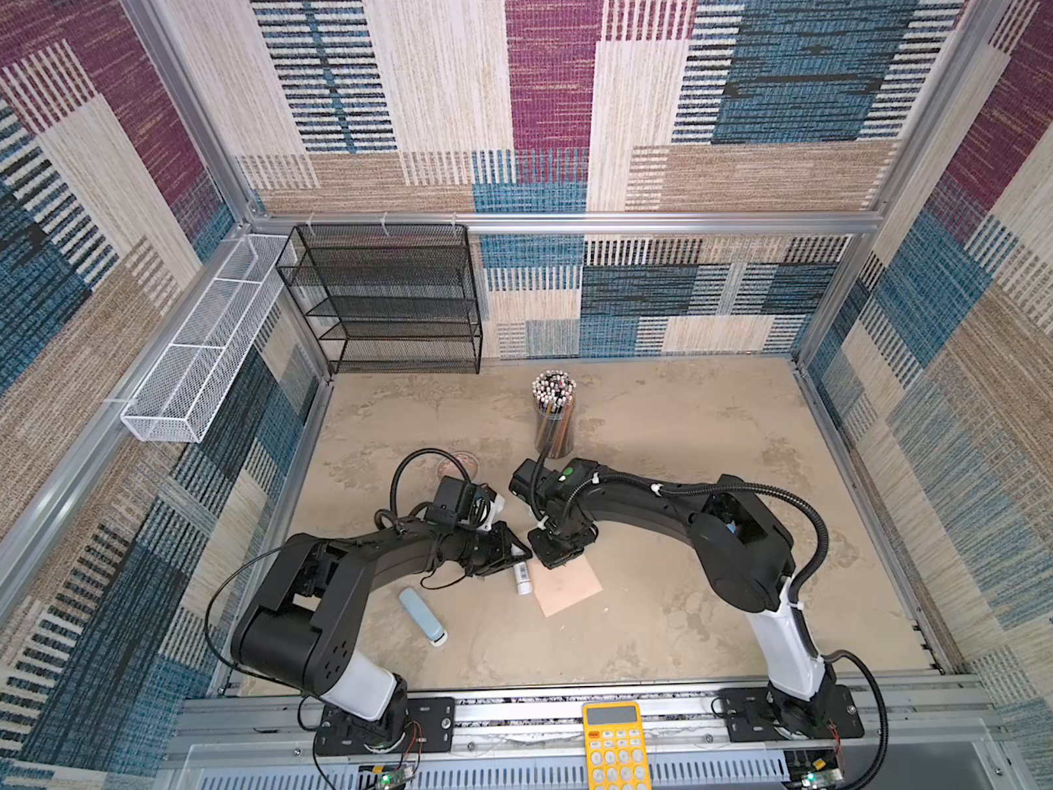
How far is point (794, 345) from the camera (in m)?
1.247
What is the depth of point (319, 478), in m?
1.038
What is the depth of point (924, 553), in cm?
88.5
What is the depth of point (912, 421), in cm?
90.6
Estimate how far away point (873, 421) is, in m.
1.013
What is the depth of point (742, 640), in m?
0.822
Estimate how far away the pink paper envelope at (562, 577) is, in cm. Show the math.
Edge pixels: (535, 590), (588, 564)
Real span: about 10.4 cm
Span in pixels = sqrt((588 - 535)^2 + (590 - 564)^2) = 59 px
Focal length: about 500 px
Distance from the camera = focal length * real span / span in pixels = 500 * 10.4 / 59 = 88.1 cm
